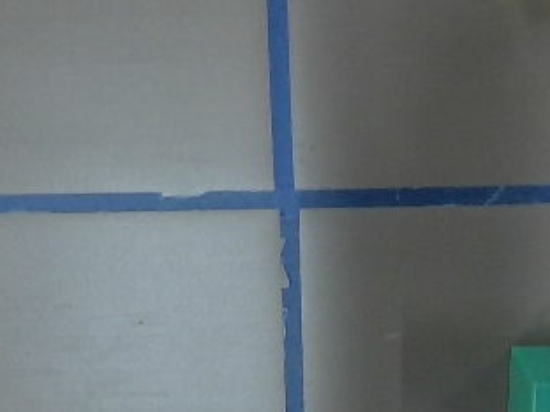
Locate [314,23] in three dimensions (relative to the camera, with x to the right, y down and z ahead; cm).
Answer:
(1.9, -8.8, 39.2)

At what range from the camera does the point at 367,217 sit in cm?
41.1

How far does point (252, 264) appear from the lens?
0.42m

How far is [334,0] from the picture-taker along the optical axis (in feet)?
1.28

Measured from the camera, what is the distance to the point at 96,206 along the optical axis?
41.9 centimetres

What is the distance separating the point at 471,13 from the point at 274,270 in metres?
0.16

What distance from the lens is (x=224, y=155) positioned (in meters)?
0.41

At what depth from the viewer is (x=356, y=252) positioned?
415 millimetres

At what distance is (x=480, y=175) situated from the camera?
1.320 feet

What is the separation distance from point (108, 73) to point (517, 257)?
0.734ft

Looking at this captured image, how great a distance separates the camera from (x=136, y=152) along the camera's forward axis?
41.1cm

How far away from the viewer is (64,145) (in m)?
0.41

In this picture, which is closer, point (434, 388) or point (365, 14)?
point (365, 14)

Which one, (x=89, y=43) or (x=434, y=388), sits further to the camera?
(x=434, y=388)

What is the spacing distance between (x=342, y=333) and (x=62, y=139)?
6.81 inches

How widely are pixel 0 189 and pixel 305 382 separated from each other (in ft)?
0.61

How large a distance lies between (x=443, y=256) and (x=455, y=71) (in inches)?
3.66

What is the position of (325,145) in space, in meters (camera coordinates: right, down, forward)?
(0.025, -0.030, 0.404)

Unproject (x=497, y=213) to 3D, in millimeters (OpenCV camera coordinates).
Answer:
(112, 4, 406)

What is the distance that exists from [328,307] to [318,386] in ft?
0.15
